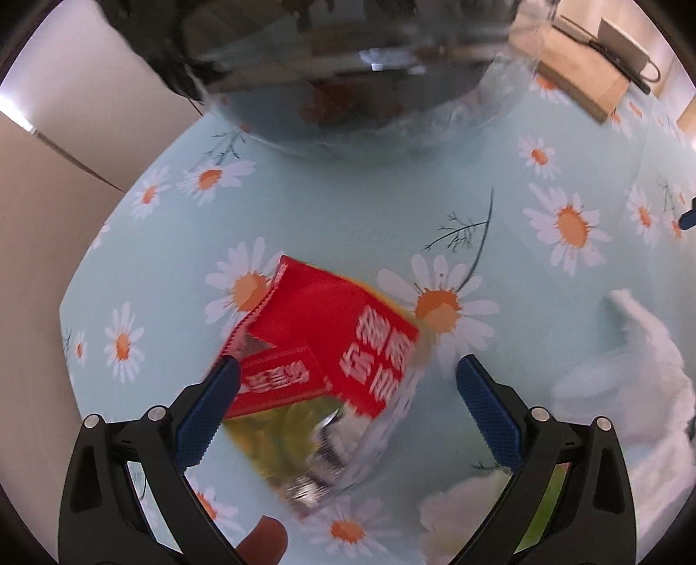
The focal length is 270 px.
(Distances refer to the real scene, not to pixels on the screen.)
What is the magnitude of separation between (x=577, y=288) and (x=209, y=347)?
215 millimetres

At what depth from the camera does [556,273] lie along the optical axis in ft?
0.38

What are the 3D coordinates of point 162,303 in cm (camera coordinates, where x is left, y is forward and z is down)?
(12.7, 15.2, 1.4)

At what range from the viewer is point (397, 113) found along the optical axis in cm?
11.0

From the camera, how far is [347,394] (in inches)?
4.10

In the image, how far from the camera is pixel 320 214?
145mm

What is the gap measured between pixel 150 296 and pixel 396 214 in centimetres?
17.5

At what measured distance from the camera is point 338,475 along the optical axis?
105 mm

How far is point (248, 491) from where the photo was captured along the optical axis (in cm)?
11.4

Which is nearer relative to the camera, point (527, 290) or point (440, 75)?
point (440, 75)

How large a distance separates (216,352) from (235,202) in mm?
95

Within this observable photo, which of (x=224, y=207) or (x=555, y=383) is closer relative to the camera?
(x=555, y=383)

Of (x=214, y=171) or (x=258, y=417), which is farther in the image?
(x=214, y=171)

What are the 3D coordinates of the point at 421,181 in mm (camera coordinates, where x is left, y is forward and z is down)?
(-42, 139, -57)

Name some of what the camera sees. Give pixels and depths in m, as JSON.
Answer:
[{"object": "daisy tablecloth", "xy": [348, 209], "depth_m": 0.143}, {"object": "red snack wrapper", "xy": [335, 348], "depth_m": 0.108}]

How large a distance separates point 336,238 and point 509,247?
0.307 feet

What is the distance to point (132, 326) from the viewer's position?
0.504 ft

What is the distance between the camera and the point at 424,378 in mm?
116
